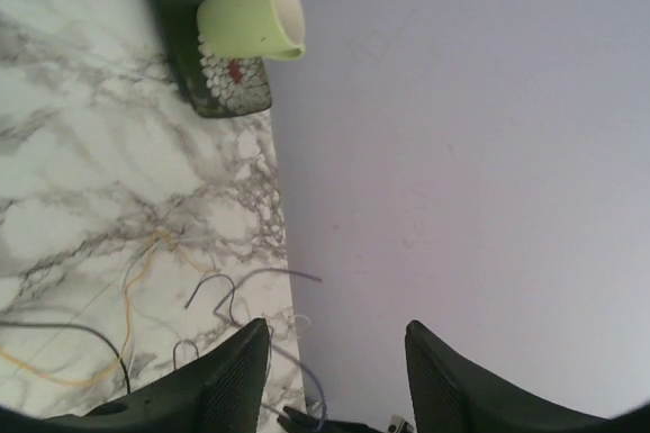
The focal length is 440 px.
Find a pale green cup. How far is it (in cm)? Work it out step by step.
Pixel: (237, 28)
Opposite edges: (199, 29), (304, 29)
Apparent size = 304 - 199 = 105 px
True size ~ 12.0 cm
Distance from the camera = focal length * true size / apparent size = 440 * 12.0 / 105 = 50.3 cm
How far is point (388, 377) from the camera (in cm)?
76.5
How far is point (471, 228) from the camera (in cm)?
67.8
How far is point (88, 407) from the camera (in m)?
0.35
